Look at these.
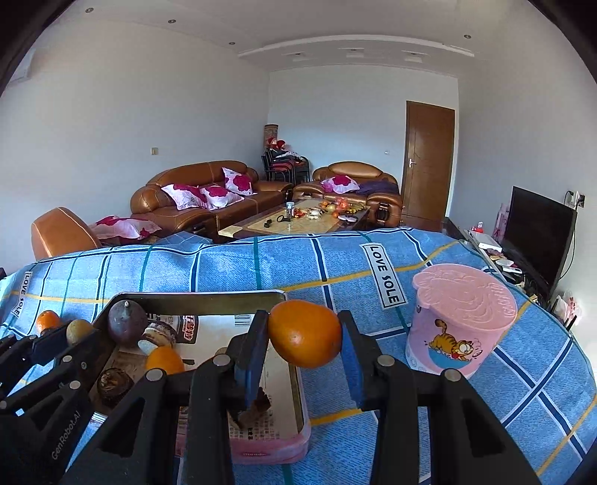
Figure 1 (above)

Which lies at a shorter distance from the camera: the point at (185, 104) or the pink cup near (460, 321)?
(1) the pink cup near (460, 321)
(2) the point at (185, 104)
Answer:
(1) the pink cup near (460, 321)
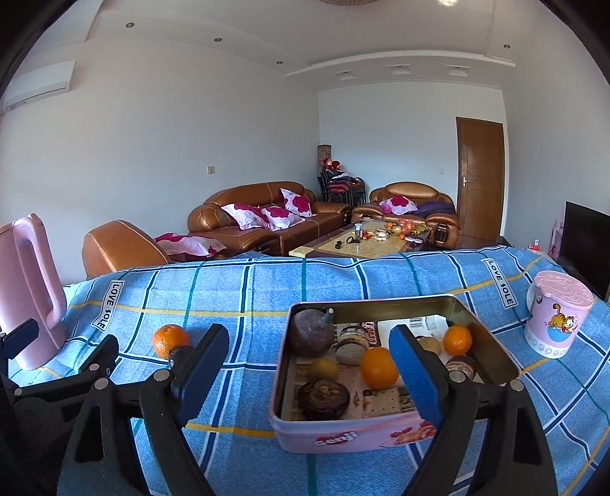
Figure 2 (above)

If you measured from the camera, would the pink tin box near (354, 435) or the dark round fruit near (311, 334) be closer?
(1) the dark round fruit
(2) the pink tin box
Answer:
(2) the pink tin box
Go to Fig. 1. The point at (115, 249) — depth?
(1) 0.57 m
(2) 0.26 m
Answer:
(2) 0.26 m
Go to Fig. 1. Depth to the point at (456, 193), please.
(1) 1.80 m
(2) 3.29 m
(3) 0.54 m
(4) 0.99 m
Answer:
(2) 3.29 m
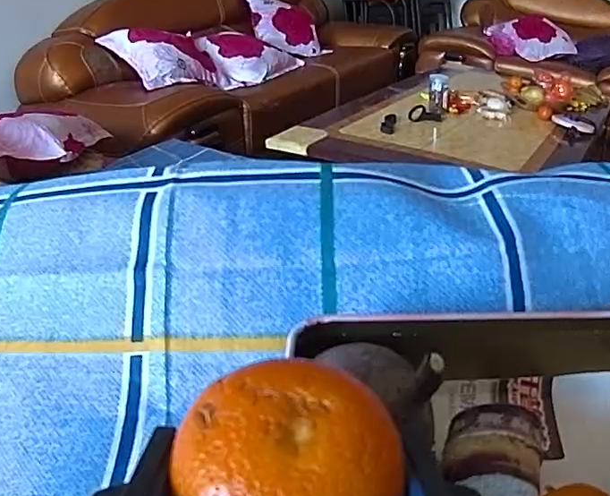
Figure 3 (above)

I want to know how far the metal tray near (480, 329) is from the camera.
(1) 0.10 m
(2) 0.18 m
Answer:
(2) 0.18 m
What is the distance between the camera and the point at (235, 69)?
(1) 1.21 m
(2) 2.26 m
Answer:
(2) 2.26 m
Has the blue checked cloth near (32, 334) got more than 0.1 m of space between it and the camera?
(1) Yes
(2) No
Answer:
(1) Yes
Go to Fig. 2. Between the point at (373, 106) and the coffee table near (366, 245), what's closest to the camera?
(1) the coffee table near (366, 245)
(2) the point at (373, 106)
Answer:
(1) the coffee table near (366, 245)
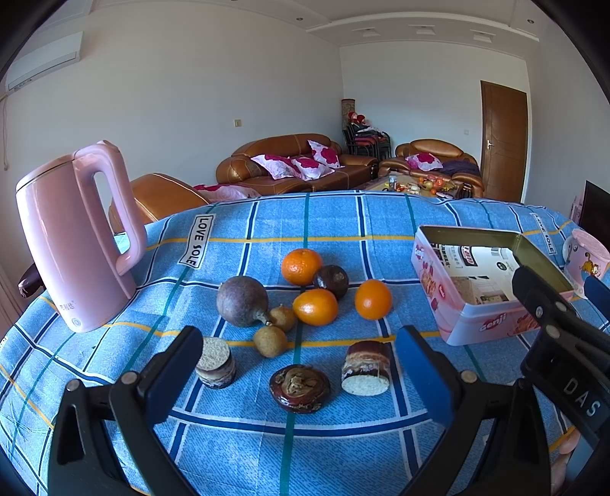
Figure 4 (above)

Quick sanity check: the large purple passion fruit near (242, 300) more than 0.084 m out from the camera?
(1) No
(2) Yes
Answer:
(2) Yes
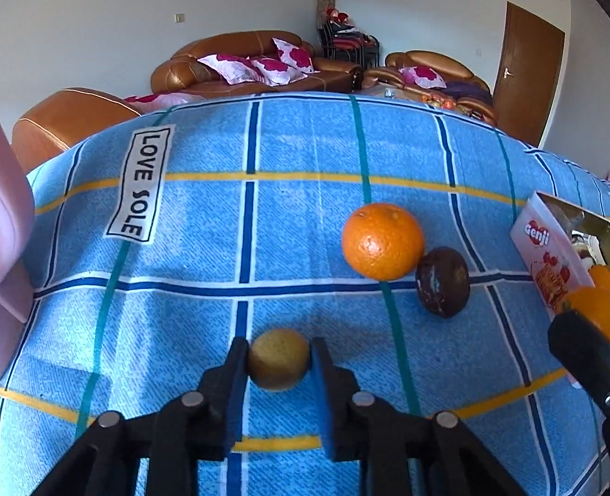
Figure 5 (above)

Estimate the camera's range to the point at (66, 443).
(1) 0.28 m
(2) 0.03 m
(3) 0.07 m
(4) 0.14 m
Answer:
(3) 0.07 m
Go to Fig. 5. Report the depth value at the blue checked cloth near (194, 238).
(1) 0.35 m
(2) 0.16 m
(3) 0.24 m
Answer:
(2) 0.16 m
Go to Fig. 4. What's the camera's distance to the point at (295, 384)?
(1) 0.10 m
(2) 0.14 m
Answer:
(2) 0.14 m
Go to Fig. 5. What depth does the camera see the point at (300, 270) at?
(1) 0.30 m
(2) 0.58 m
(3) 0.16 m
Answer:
(3) 0.16 m
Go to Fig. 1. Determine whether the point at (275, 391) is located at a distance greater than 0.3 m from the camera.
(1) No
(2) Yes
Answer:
(1) No
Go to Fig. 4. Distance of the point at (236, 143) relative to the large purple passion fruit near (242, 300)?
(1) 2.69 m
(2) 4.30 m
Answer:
(1) 2.69 m
